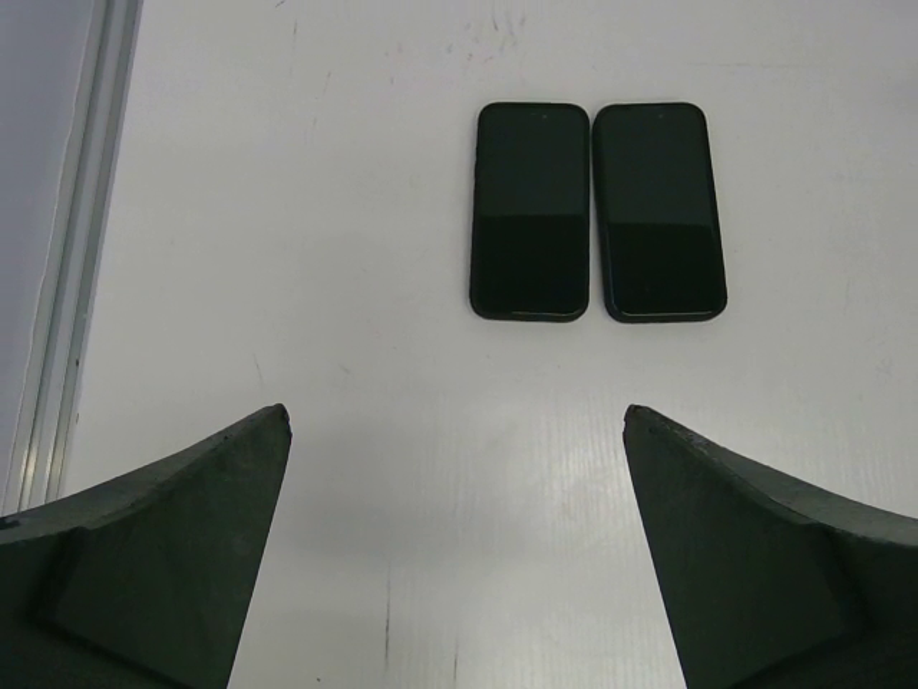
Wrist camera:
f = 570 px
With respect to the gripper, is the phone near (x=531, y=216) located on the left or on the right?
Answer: Right
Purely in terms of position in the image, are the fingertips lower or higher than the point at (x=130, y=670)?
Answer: Higher
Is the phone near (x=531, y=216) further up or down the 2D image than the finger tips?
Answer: Up
